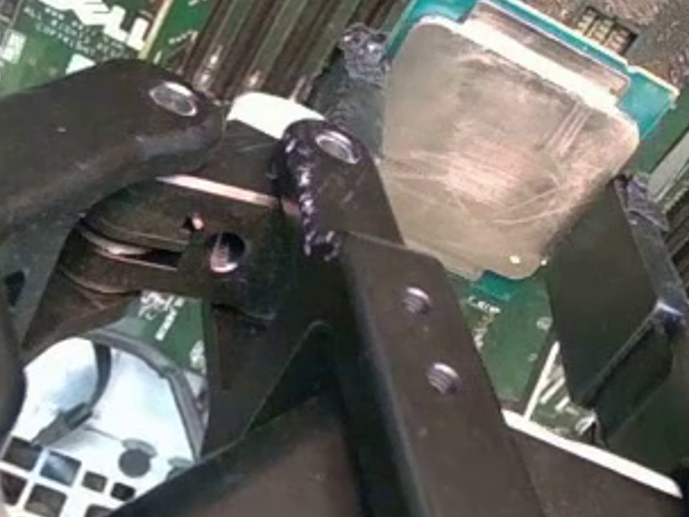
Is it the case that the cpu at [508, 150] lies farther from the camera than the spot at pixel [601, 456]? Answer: yep
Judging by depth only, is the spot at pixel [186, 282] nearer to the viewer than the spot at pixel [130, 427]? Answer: yep
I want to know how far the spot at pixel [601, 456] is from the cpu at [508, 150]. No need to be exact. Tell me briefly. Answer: Just about 7 centimetres.
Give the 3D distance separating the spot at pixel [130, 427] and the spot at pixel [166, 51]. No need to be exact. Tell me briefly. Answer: About 16 centimetres, straight-line.
